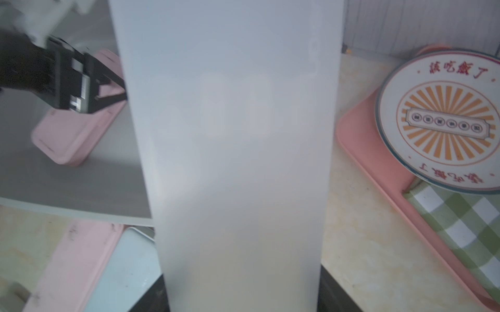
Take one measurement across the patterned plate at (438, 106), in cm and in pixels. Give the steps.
Actual size ≈ 19.0 cm
Edge pixels: (437, 51), (437, 185)
Size in the image = 185 - 51 = 134 px
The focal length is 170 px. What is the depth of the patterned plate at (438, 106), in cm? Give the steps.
Depth = focal length · actual size / size in the image = 170 · 19.0 / 134 = 24.1 cm
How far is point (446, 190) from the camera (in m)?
0.23
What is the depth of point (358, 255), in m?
0.25
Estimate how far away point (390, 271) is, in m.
0.24
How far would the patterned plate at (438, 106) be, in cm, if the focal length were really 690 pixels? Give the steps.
Depth = focal length · actual size / size in the image = 690 · 19.0 / 134 = 97.8 cm
